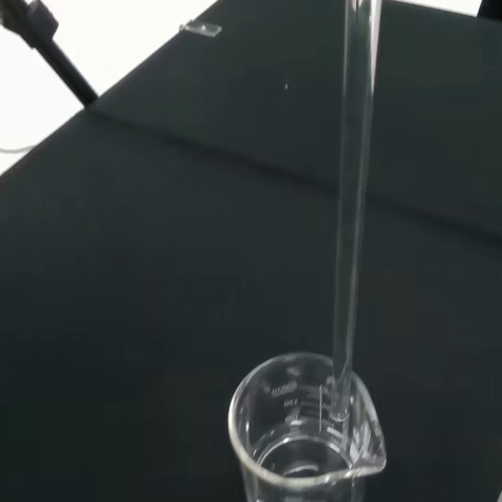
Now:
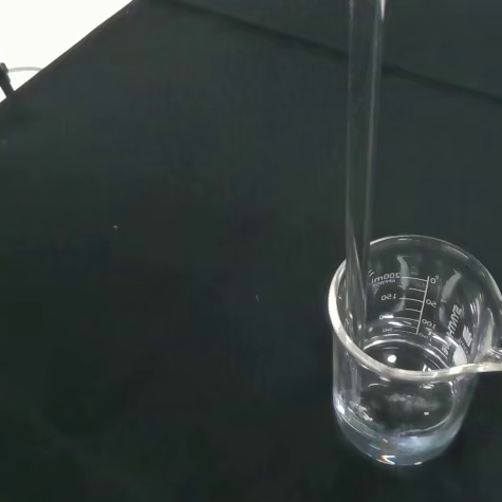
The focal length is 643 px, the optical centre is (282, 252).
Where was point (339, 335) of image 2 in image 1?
[236, 448]
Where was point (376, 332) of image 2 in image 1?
[281, 433]
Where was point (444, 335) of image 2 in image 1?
[341, 433]
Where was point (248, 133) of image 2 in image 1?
[178, 240]
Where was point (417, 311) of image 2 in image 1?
[317, 413]
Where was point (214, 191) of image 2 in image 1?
[145, 297]
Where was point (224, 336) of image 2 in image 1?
[152, 439]
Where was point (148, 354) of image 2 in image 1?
[81, 460]
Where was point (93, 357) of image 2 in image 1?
[30, 466]
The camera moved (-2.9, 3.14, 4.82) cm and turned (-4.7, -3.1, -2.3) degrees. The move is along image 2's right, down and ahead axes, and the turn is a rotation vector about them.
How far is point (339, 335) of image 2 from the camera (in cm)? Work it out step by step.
Match in image 1: (236, 448)
Lens distortion: small
Without the rotation = (236, 448) rotated by (4.7, 3.1, 2.3) degrees = (265, 390)
Disparity in x = 265 - 339 = -74 px
Pixels from centre = 265 - 282 = -17 px
Depth = (focal length × move right - pixels from centre × move ahead) / disparity = (643 × (-2.9) - (-17) × 4.82) / (-74) = (-1864.7 - (-81.94)) / (-74) = -1782.76 / (-74) = 24.1 cm
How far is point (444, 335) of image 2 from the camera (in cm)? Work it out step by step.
Match in image 1: (341, 433)
Lens distortion: small
Without the rotation = (341, 433) rotated by (4.7, 3.1, 2.3) degrees = (369, 381)
Disparity in x = 369 - 444 = -75 px
Pixels from centre = 369 - 282 = 87 px
Depth = (focal length × move right - pixels from centre × move ahead) / disparity = (643 × (-2.9) - 87 × 4.82) / (-75) = (-1864.7 - 419.34) / (-75) = -2284.04 / (-75) = 30.5 cm
